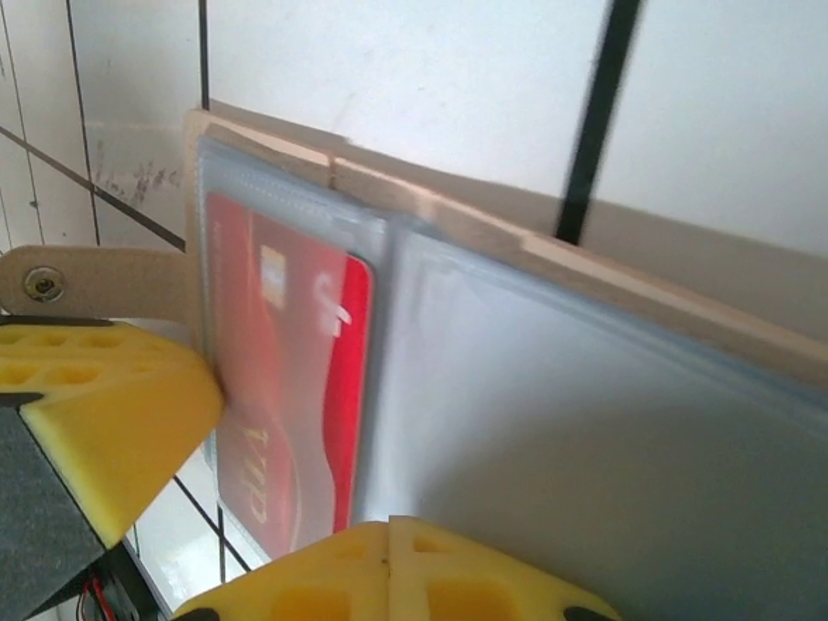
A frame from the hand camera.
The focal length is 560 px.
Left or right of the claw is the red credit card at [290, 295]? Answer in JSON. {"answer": "left"}
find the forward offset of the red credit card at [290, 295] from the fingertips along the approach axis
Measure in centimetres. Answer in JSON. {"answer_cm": 3.1}
